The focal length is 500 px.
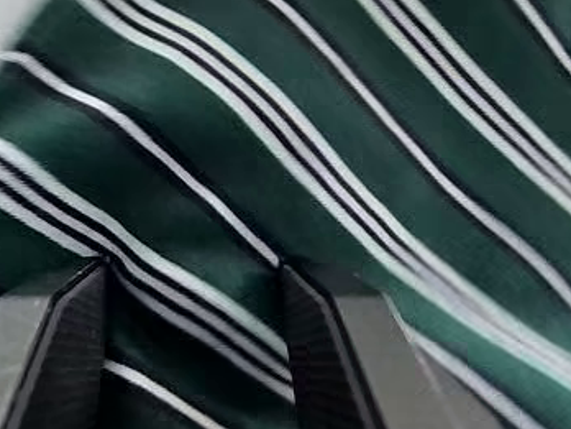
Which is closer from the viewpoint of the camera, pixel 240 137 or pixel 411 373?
pixel 411 373

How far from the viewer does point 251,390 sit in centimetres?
9.7

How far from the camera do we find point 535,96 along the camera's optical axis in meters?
0.126

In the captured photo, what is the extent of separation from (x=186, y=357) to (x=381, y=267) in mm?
47

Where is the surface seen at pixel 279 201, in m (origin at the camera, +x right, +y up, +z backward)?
(-0.001, 0.003, -0.100)

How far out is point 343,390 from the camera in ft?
0.213

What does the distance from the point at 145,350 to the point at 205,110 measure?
4.7cm

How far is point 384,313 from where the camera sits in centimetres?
7.4

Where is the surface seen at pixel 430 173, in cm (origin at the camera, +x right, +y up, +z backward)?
(3.1, 0.9, -11.7)

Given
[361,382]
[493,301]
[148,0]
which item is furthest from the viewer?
[493,301]

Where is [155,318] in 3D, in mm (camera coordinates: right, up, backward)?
(-25, -20, -92)

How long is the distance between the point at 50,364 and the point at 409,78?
9.2 centimetres

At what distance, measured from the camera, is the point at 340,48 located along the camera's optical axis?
107 millimetres

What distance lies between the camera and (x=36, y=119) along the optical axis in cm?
8.2

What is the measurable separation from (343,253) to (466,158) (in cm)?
3.6

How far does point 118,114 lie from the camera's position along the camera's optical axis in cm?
8.6

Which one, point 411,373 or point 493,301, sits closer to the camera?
point 411,373

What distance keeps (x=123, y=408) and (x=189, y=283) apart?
0.087 ft

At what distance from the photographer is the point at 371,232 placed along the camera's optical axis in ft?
0.366

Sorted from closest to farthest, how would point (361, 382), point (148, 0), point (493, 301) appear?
point (361, 382) < point (148, 0) < point (493, 301)

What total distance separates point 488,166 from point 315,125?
43mm

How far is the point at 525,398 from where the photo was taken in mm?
123
